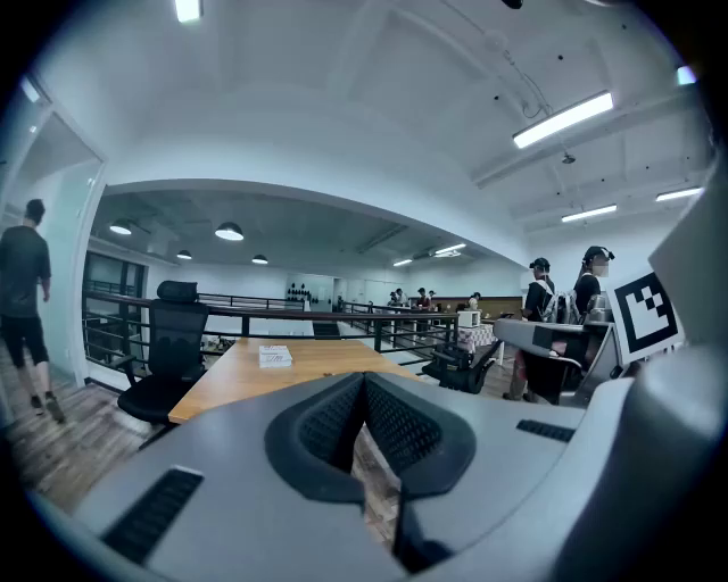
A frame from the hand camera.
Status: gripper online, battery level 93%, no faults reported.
[request] What depth would a depth sensor at the camera report for the point at <510, 209>?
[reply] approx. 383 cm
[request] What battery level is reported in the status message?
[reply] The reported battery level is 93%.
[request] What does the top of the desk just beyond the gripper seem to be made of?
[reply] The desktop seems to be made of wood or a wood-like material.
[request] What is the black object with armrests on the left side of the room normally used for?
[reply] It is normally used for sitting, typically at a desk.
[request] Tell me which of the point at <453, 384> and the point at <406, 174> sits nearer to the lens.
[reply] the point at <453, 384>
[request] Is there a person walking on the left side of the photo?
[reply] Yes, a person is walking on the left side of the photo.
[request] What's the z-distance of the table at <297, 367> from the camera?
[reply] approx. 85 cm
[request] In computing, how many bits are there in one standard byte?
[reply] Eight bits.
